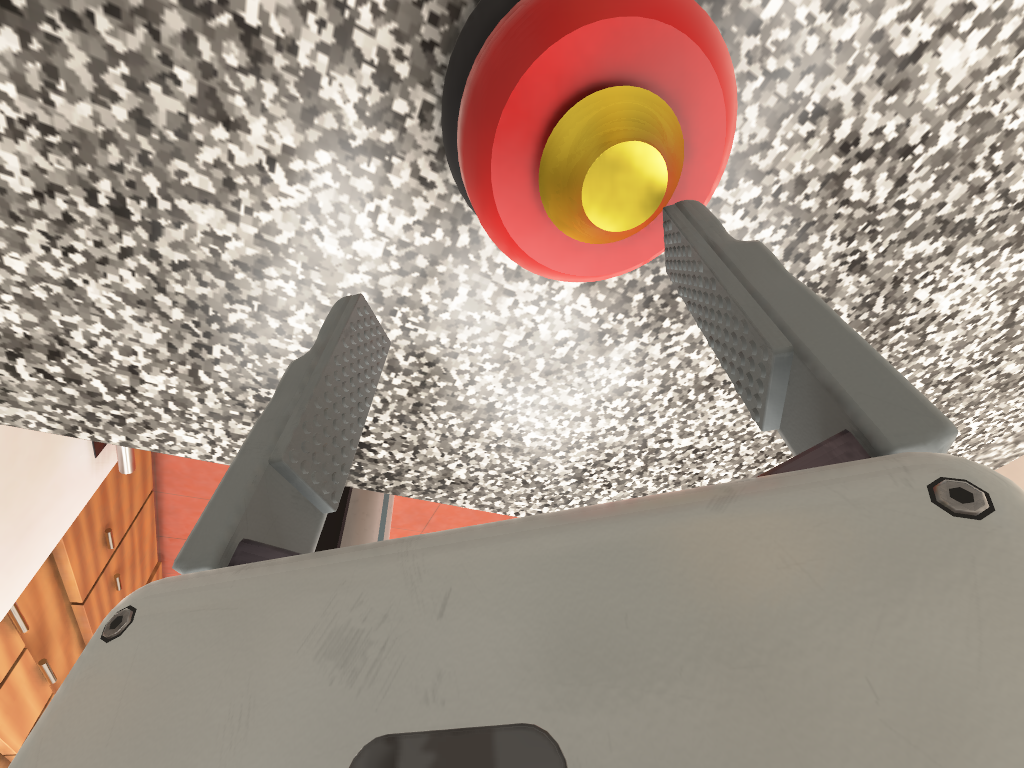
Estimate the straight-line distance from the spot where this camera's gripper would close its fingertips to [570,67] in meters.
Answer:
0.059

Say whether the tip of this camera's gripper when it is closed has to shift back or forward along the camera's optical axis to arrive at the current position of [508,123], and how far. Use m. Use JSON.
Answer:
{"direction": "back", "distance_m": 0.021}

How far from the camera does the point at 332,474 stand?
0.107 meters

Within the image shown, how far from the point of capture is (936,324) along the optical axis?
0.273 metres

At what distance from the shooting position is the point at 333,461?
0.108m

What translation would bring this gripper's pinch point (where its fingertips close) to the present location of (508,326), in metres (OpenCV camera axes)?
(-0.002, 0.002, 0.100)

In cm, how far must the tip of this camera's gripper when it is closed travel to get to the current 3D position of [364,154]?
9.3

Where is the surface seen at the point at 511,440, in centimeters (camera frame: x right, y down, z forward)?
(0.0, 4.1, 30.9)

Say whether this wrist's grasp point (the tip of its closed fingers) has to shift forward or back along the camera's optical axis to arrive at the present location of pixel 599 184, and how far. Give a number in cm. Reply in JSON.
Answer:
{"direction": "back", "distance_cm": 2.5}

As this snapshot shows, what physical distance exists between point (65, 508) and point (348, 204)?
41.86 inches

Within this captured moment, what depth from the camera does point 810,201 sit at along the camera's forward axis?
21.0cm

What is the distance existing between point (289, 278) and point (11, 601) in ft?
3.361

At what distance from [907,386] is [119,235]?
0.892 ft

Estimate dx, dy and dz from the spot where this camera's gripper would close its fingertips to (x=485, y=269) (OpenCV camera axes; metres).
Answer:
(-0.013, -0.024, 0.076)

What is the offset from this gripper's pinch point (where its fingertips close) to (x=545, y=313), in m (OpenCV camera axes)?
(0.019, -0.005, 0.097)

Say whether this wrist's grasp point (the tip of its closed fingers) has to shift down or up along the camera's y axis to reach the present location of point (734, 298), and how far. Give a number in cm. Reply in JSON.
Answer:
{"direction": "down", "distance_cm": 1.7}

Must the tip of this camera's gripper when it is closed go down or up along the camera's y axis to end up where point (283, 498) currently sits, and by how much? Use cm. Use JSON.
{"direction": "down", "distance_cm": 5.9}

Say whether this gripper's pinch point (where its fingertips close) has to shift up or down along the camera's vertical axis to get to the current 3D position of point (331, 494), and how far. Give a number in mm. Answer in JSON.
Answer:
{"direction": "down", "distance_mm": 61}

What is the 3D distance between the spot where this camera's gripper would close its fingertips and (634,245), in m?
0.046

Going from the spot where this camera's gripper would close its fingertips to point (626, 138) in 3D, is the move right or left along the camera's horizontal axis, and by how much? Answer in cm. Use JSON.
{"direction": "right", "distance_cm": 3.0}
